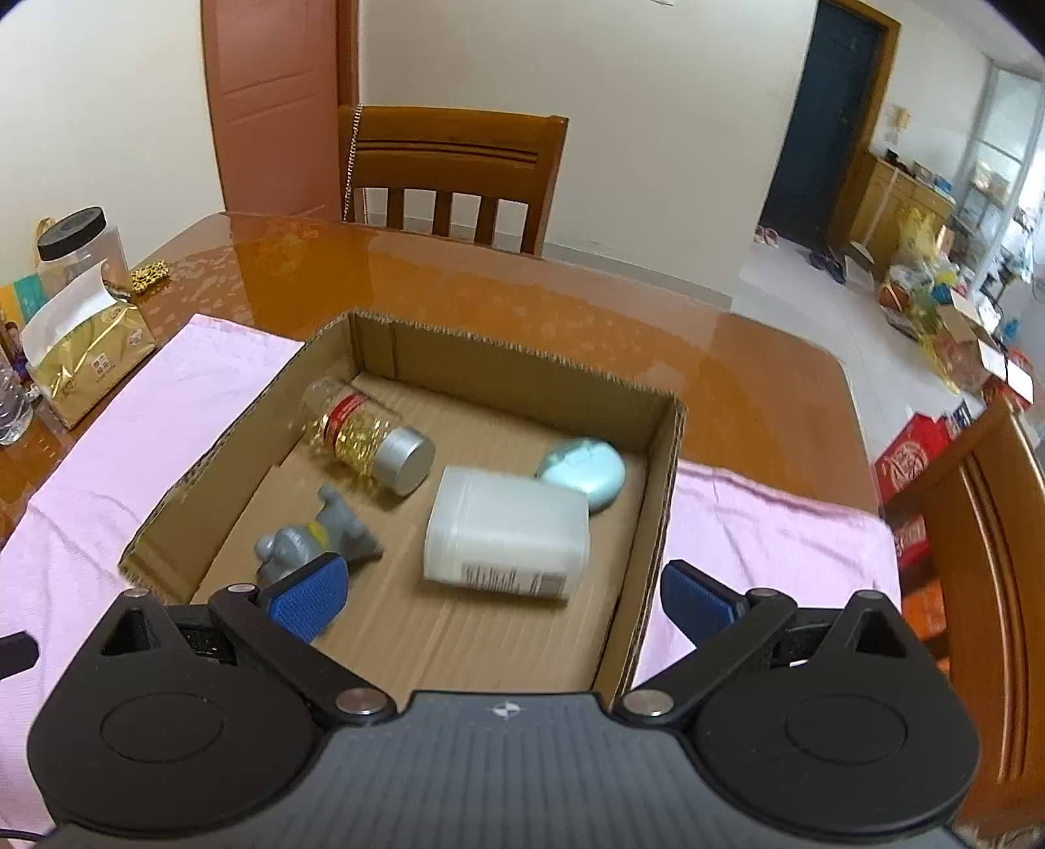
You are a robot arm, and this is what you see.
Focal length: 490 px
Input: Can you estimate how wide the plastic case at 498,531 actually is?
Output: roughly 81 mm
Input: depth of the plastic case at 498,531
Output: roughly 239 mm
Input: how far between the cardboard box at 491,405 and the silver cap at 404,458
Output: roughly 103 mm
